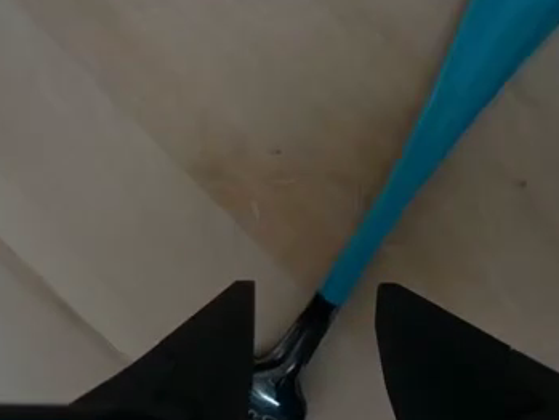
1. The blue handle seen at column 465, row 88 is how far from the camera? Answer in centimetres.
11.4 centimetres, roughly.
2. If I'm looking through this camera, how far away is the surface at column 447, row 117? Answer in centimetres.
Close to 11.5 centimetres.
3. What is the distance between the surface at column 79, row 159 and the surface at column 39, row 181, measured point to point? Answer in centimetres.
The distance is about 1.2 centimetres.
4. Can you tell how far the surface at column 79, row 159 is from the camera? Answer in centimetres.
It's roughly 12.6 centimetres from the lens.
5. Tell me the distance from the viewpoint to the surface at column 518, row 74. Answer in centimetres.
Depth: 11.5 centimetres.
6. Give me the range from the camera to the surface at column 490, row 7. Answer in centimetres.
Roughly 11.0 centimetres from the viewpoint.
